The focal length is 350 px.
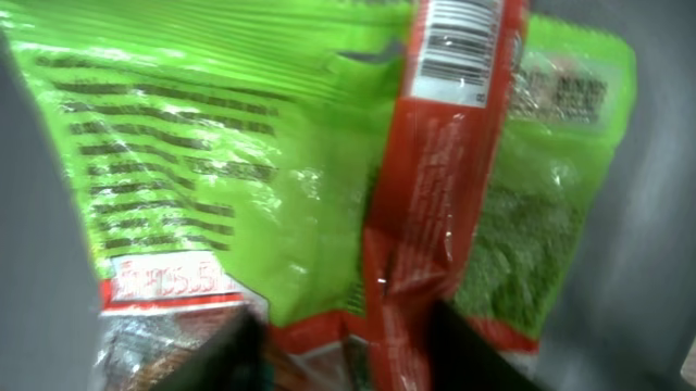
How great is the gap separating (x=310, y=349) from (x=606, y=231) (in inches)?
4.88

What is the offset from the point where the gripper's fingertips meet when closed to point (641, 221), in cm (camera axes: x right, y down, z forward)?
(11.5, -2.4, 4.0)

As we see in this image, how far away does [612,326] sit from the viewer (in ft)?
0.463

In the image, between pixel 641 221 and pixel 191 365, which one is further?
pixel 641 221

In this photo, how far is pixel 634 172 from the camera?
13.3 centimetres

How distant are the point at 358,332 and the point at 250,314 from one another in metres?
0.027

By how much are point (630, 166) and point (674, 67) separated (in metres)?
0.038

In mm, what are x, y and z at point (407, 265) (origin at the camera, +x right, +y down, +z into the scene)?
(15, 18, 90)

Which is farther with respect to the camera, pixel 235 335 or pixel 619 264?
pixel 619 264

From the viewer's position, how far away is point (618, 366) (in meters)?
0.143

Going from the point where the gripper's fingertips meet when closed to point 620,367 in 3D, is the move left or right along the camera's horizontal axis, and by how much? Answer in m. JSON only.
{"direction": "right", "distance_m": 0.113}

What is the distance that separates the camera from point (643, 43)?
0.413 ft

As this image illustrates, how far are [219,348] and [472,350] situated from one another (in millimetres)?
49

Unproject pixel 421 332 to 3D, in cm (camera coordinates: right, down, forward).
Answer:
(1.9, 3.5, 9.0)

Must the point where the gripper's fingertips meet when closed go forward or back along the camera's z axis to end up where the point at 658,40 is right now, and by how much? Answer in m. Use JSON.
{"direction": "forward", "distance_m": 0.031}

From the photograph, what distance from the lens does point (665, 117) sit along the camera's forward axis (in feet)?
0.427

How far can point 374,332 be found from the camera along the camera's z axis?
0.286 ft

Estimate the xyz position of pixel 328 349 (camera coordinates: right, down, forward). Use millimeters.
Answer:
(-5, 38, 87)

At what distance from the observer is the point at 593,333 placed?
142 millimetres

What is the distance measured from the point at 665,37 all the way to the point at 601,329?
11.3 centimetres

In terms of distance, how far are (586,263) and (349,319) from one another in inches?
4.22

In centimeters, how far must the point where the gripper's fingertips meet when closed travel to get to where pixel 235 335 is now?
3.1

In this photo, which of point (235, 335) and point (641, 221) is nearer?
point (235, 335)

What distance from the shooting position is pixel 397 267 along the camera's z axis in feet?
0.292

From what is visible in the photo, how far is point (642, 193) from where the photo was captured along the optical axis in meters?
0.134
